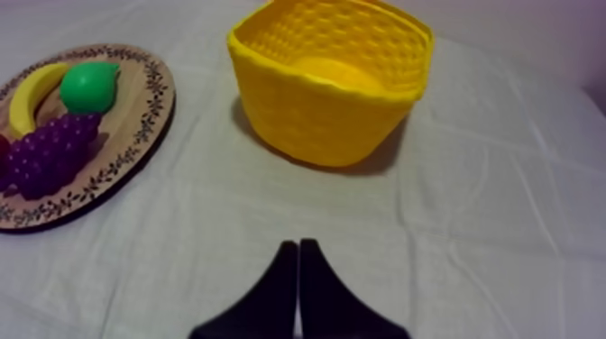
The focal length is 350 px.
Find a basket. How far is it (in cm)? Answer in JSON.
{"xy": [331, 56], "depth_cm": 45.4}
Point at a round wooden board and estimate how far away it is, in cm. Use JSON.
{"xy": [135, 122], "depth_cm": 33.2}
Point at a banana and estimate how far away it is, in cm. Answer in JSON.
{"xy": [41, 81], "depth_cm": 32.9}
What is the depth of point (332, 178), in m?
0.335
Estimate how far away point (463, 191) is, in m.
0.352
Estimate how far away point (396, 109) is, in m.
0.275
